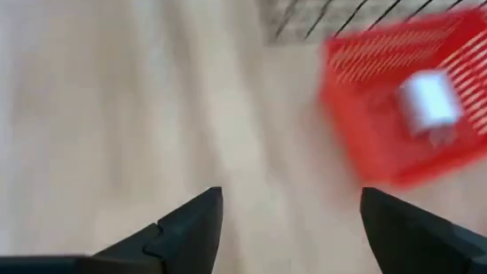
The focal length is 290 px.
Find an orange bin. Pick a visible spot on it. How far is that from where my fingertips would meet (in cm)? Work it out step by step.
Where the fingertips would meet: at (290, 198), depth ≈ 10.9 cm
Orange bin: at (451, 41), depth ≈ 24.7 cm
Ahead = object depth - fingertip depth = 24.7 - 10.9 = 13.8 cm
Right of the fingertips ≈ 15.4 cm
Down from the fingertips ≈ -11.3 cm
Straight-line distance = √(ahead² + right² + down²) = √(13.8² + 15.4² + (-11.3)²) = 23.6 cm
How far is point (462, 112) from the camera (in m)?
0.252
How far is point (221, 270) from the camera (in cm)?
19.7
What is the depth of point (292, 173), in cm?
22.6
